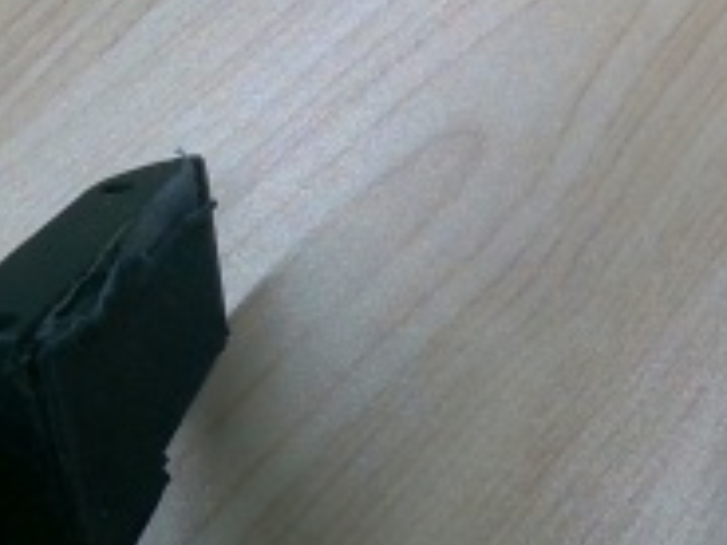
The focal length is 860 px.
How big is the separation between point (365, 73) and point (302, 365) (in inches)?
1.61

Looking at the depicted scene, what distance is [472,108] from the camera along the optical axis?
4.42 inches

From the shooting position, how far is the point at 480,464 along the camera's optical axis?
0.095m

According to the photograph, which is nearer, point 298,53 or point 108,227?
point 108,227

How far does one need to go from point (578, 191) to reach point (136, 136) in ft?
0.190

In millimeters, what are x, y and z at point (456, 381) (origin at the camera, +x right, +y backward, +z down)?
(11, -99, 12)

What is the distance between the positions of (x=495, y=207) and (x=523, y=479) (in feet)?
0.110

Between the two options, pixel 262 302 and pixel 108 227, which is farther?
pixel 262 302

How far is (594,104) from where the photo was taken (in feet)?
0.362

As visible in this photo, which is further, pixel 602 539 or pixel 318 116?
pixel 318 116

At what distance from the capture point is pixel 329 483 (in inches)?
3.80

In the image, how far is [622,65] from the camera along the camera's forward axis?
0.112 metres

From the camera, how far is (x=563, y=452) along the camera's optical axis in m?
0.094

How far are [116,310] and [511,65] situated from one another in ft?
0.215

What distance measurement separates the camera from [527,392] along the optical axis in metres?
0.097

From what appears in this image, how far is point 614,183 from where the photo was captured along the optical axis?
10.6cm

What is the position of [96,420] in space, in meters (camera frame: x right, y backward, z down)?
(-0.020, -0.069, 0.011)

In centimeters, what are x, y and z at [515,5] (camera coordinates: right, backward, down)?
(2.2, -11.8, -3.8)

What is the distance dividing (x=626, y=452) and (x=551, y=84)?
0.162ft

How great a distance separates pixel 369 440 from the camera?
98 mm

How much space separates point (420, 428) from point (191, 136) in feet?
0.161
